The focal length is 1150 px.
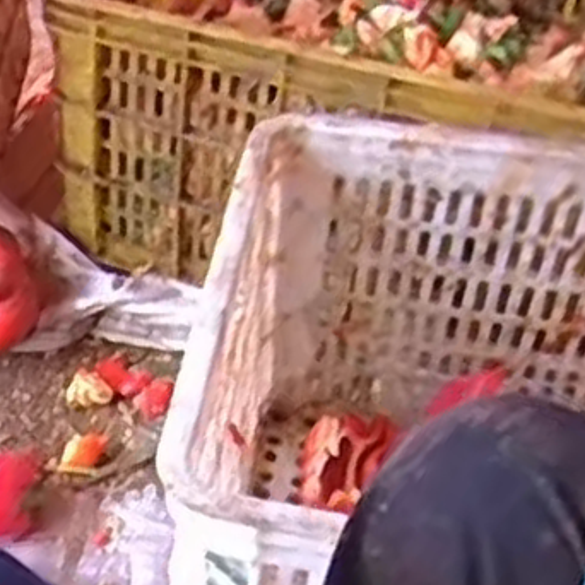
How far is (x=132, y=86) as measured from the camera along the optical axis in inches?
37.83

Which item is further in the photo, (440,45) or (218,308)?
(440,45)

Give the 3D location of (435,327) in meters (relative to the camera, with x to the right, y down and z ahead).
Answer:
(0.111, 0.028, 0.920)

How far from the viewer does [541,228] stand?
0.84 meters

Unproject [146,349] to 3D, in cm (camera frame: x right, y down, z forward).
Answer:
(-13.4, 5.2, 104.3)

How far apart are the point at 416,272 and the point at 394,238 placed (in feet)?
0.11

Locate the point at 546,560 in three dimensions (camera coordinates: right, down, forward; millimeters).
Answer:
(72, 77, 337)

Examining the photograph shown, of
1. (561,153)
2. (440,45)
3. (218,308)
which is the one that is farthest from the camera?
(440,45)

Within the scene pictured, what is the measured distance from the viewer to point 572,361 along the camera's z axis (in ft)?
3.03

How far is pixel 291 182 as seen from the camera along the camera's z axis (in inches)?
32.87

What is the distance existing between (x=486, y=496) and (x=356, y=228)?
53.1 centimetres

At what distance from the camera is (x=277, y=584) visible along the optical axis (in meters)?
0.60

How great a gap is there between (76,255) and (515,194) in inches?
16.90

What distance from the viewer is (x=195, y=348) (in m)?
0.62

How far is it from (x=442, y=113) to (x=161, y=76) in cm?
22.9

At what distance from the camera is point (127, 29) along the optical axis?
0.92 meters

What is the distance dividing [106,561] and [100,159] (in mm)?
353

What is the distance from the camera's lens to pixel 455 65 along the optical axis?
1061 mm

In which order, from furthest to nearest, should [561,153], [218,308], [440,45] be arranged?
[440,45], [561,153], [218,308]

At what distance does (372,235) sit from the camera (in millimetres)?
868

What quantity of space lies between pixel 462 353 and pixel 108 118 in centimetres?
35.5

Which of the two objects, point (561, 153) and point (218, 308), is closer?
point (218, 308)
